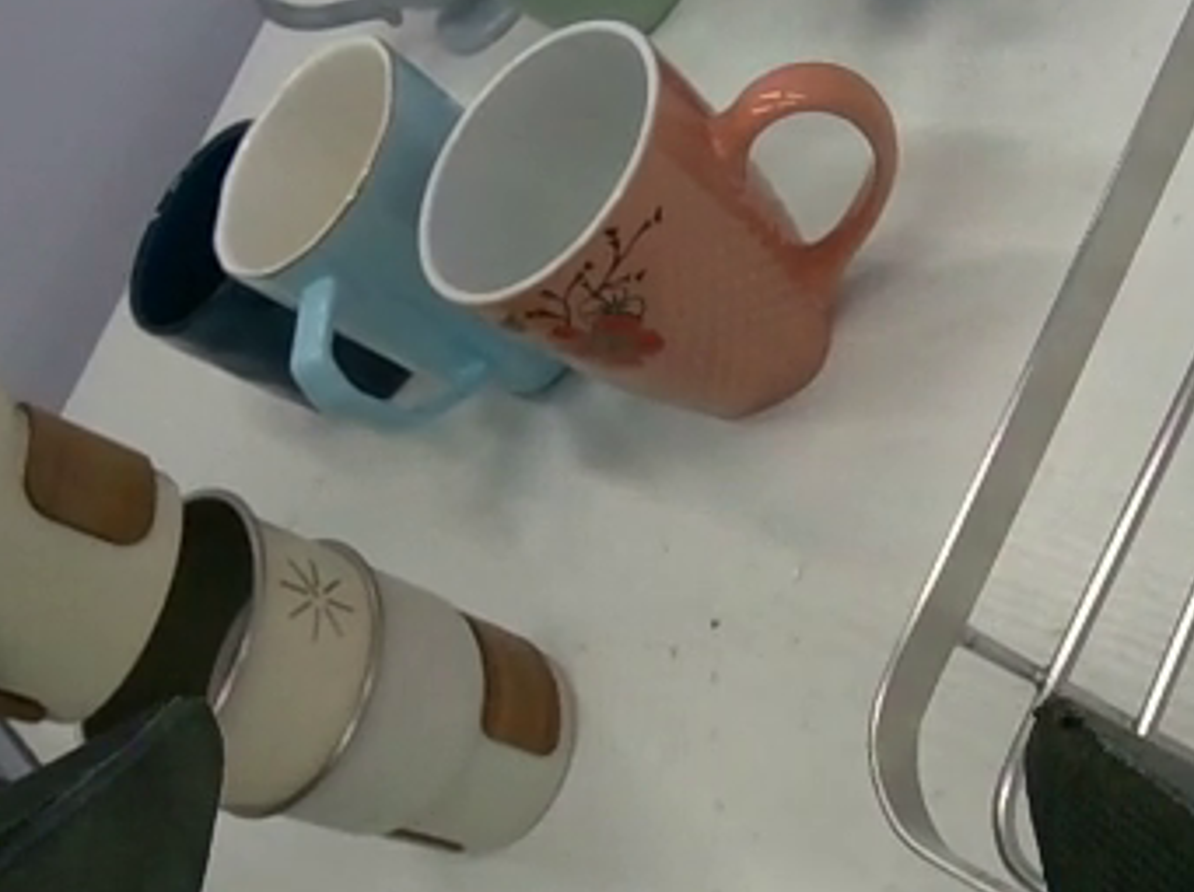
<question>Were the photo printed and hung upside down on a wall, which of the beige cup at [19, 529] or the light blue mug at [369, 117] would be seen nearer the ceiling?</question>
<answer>the beige cup</answer>
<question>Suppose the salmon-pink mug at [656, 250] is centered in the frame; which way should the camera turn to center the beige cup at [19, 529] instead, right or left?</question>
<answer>left</answer>
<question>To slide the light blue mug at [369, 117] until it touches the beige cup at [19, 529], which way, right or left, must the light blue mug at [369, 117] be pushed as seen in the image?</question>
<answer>left</answer>
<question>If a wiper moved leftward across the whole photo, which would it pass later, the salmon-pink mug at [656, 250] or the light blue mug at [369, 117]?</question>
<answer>the light blue mug</answer>
